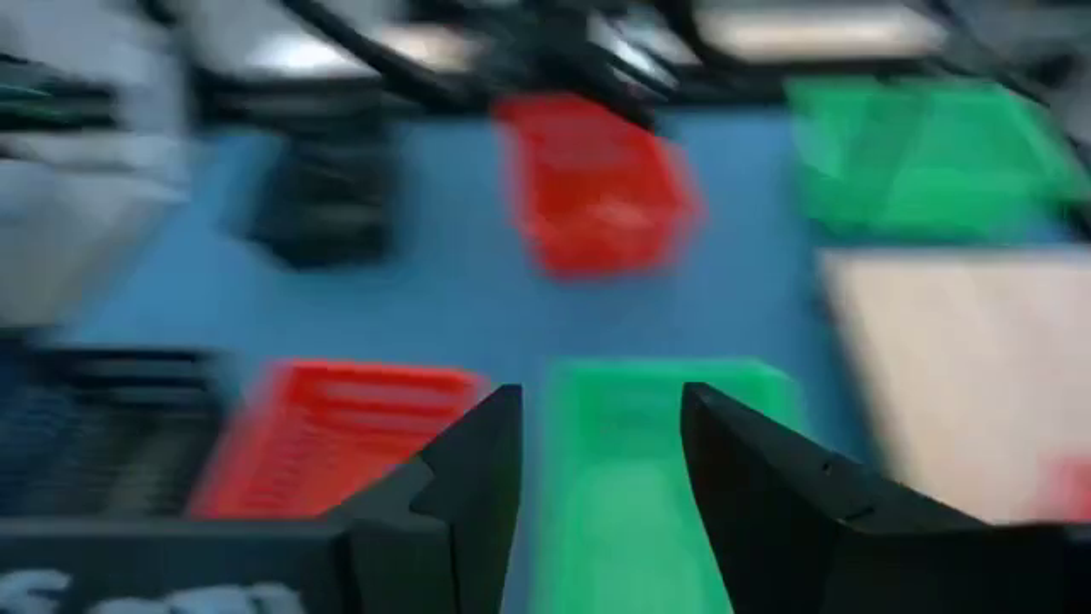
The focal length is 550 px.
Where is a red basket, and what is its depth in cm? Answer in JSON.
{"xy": [607, 207], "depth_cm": 44.0}
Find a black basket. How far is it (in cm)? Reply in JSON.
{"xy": [111, 411], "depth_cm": 34.5}
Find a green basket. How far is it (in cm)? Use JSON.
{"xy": [938, 156], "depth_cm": 44.9}
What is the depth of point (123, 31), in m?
0.527
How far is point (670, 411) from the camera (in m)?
0.294
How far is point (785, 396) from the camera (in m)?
0.270
